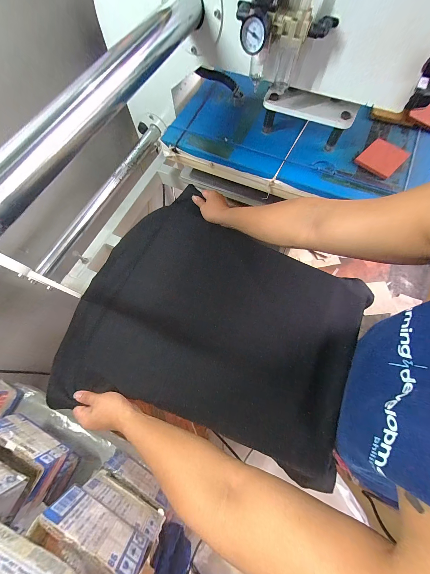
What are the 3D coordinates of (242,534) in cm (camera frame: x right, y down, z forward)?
(3.0, 26.8, 22.5)

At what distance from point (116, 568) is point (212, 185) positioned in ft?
2.593

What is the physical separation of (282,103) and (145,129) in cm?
43.8

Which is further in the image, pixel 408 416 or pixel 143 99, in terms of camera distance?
pixel 143 99

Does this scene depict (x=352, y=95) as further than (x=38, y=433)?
No

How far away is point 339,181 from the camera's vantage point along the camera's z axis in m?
0.459

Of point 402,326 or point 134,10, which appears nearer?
point 402,326

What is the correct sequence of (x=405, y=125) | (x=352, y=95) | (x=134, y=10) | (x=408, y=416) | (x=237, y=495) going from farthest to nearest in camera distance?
(x=405, y=125) → (x=134, y=10) → (x=352, y=95) → (x=237, y=495) → (x=408, y=416)

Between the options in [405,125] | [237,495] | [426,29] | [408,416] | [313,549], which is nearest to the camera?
[313,549]

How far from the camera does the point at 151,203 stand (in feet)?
3.461

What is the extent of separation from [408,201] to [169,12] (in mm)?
536

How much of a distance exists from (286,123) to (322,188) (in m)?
0.184

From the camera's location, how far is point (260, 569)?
0.660ft

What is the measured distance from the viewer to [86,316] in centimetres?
49.6

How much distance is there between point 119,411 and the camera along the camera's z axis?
40.0 cm

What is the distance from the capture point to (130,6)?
1.446 feet

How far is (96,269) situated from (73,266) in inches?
2.66

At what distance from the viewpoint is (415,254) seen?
0.260 meters

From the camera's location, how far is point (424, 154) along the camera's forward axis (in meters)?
0.495

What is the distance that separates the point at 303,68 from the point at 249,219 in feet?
0.933

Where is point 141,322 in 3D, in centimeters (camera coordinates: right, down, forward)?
(-17.4, 8.4, 49.1)

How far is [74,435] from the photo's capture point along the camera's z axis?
52.1cm

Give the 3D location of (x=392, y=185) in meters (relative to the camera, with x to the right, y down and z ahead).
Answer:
(0.382, -0.219, 0.448)
